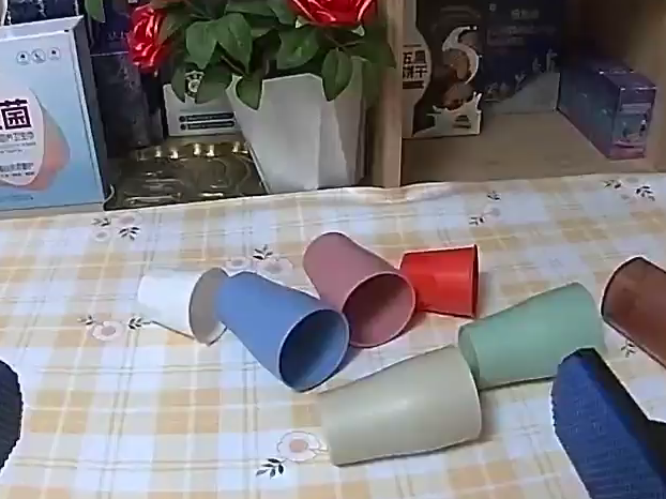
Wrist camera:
Vertical direction in the photo, the beige cup near (x=399, y=407) to the red cup near (x=444, y=276): up.
The pink cup near (x=358, y=292) is the target; the vertical direction the beige cup near (x=399, y=407) needs to travel in the image is up.
To reach the white cup near (x=182, y=301), the pink cup near (x=358, y=292) would have to move horizontally in the image, toward the left.
direction to move the red cup near (x=444, y=276) to reach the blue cup near (x=281, y=330), left or right: left
In image terms, the vertical direction the blue cup near (x=281, y=330) must move to reach the beige cup near (x=399, y=407) is down.
from the camera's view, the mint green cup near (x=534, y=334) is, relative to the white cup near (x=182, y=301), on the right.
The move from the beige cup near (x=399, y=407) to the white cup near (x=182, y=301) in camera left/right, up/down and forward/back is 6 inches to the left, 2 inches up and 5 inches forward.
